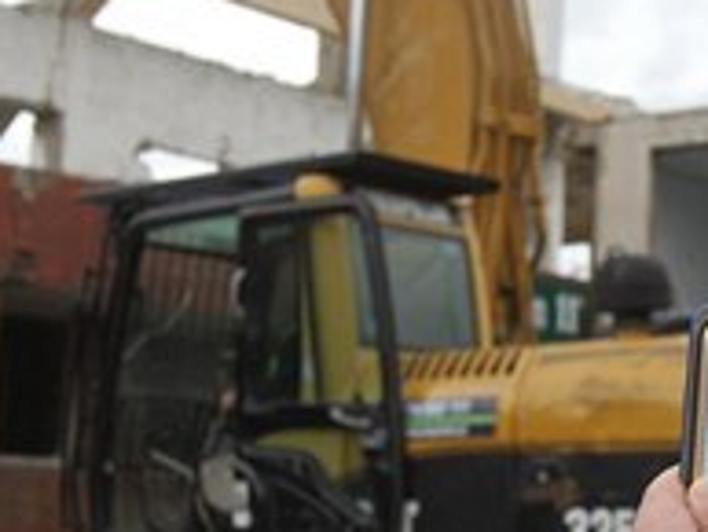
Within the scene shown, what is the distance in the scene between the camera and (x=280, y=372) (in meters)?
7.78

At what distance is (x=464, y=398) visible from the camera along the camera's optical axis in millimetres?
7151

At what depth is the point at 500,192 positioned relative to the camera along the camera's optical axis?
8.28m

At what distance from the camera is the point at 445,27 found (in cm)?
843

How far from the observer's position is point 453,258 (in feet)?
25.7

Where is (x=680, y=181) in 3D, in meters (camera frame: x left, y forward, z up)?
(-4.18, 23.75, 1.09)

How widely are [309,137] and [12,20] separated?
4.64m

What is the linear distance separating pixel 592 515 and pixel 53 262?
31.9 feet

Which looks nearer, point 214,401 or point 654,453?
point 654,453

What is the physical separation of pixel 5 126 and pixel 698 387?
79.2 ft

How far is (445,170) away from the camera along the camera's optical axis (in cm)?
795

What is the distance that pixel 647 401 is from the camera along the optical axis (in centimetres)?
668

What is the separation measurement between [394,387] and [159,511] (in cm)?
168

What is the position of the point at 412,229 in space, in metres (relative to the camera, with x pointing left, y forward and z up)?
(-0.24, 7.71, 0.15)

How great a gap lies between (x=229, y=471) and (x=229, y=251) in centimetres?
108

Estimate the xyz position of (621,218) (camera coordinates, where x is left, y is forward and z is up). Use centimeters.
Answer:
(-334, 2317, 60)

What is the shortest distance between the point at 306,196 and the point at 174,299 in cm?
133

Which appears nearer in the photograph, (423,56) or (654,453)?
(654,453)

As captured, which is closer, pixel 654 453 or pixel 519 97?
pixel 654 453

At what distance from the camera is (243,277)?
26.1 feet

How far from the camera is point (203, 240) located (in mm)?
8395
